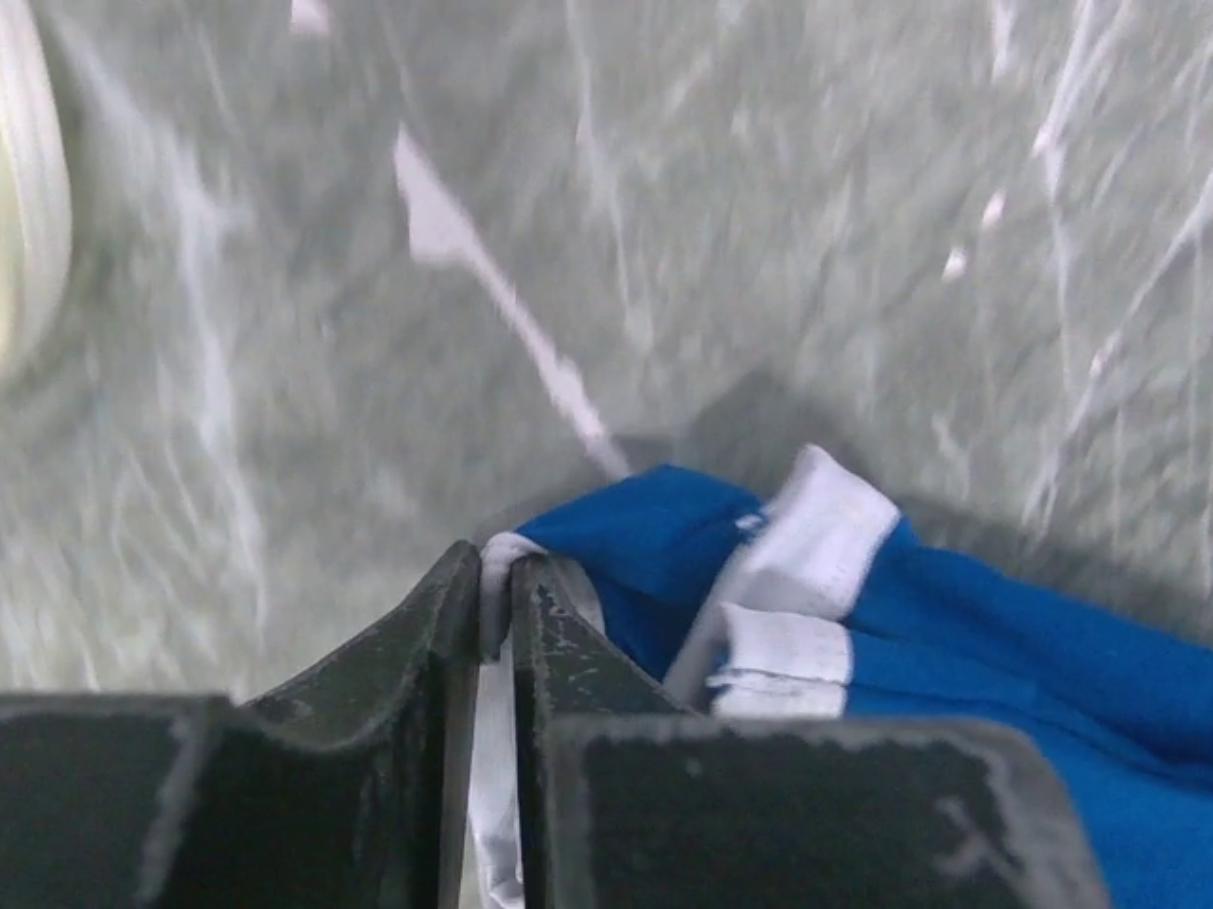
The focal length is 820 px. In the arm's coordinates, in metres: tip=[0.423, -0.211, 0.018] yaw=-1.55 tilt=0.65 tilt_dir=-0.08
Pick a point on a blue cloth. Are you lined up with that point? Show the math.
Blue cloth: at (1187, 743)
Where the gripper would land if it went straight down: (496, 547)
Offset right in the picture ≈ 0.139 m
Offset up in the picture ≈ -0.041 m
Picture right, in the arm's axes = (cos(yaw), sin(yaw)) = (cos(-1.55), sin(-1.55)) = (0.021, -1.000)
Picture up, in the arm's axes = (-sin(yaw), cos(yaw)) = (1.000, 0.021)
Move = offset right × picture right + offset up × picture up = 0.139 × (0.021, -1.000) + (-0.041) × (1.000, 0.021) = (-0.038, -0.140) m
New position = tip + move = (0.423, -0.211) + (-0.038, -0.140) = (0.385, -0.351) m
Length of the move = √((-0.038)² + (-0.140)²) = 0.145 m
Lined up (within 0.02 m)? 0.145 ≥ 0.02, so no
